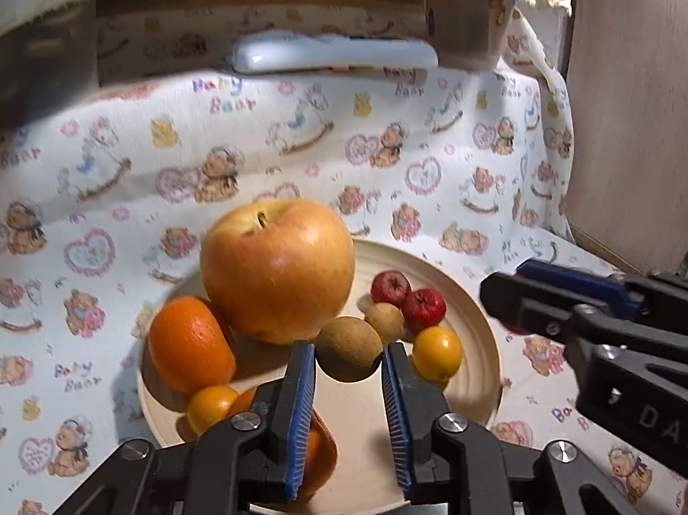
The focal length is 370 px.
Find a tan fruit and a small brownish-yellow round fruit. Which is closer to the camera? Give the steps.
Tan fruit: pixel (277, 264), depth ≈ 16.5 cm
Small brownish-yellow round fruit: pixel (347, 342), depth ≈ 11.7 cm
Comparison: 11.7 < 16.5
Closer to the camera: small brownish-yellow round fruit
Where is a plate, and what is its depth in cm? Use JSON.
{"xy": [361, 488], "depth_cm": 13.6}
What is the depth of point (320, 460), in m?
0.121
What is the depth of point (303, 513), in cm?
11.8
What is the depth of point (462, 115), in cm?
29.2
